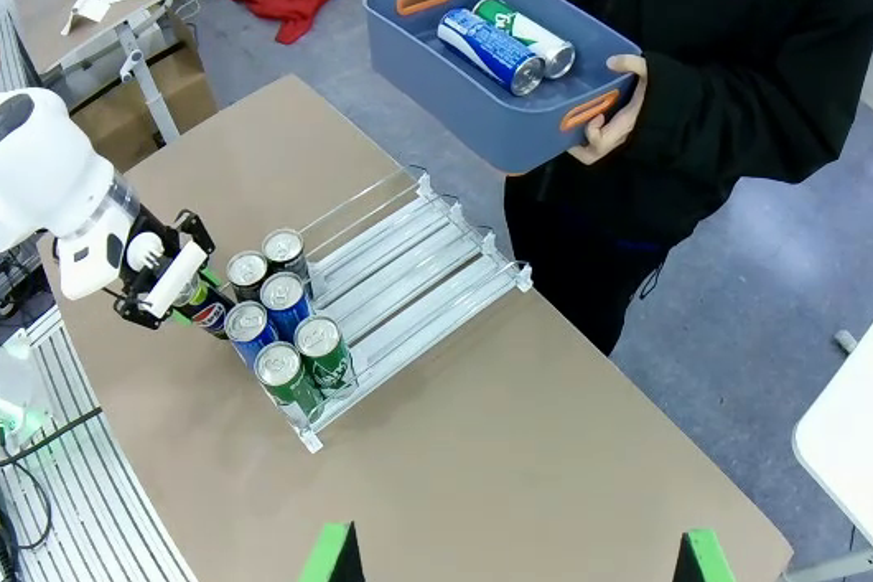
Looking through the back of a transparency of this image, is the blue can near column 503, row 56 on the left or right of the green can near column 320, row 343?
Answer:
Left.
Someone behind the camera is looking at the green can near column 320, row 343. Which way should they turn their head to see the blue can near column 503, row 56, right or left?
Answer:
Right.
